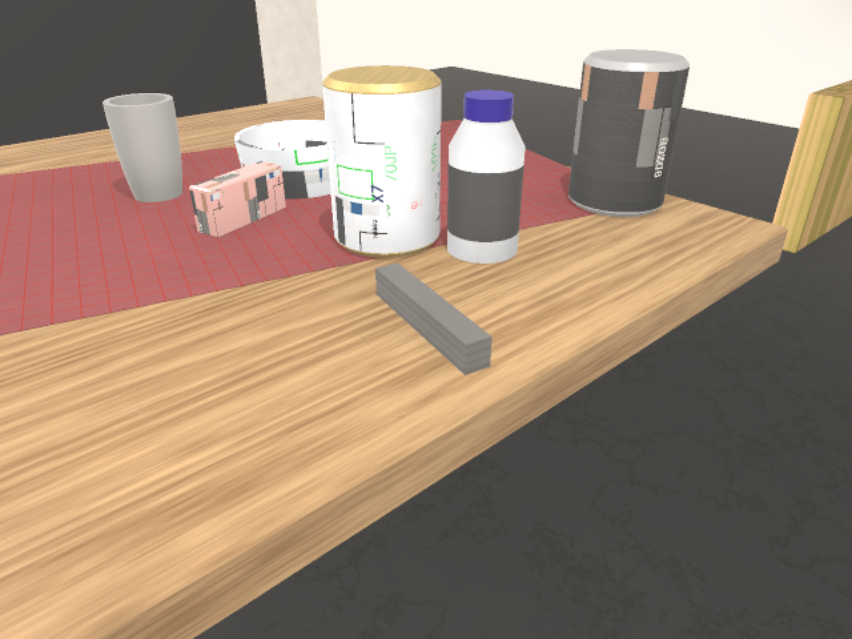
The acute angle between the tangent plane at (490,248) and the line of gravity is 0 deg.
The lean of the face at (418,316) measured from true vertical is 1 deg.
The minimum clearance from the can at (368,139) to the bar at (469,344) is 4.0 centimeters.
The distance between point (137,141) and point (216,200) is 10.1 centimeters.
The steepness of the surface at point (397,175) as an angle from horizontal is 90 deg.
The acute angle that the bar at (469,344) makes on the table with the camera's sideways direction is 60 deg.
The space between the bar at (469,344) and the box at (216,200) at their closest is 14.5 centimeters.
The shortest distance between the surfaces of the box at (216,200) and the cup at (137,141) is 6.8 centimeters.
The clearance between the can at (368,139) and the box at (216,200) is 6.5 centimeters.
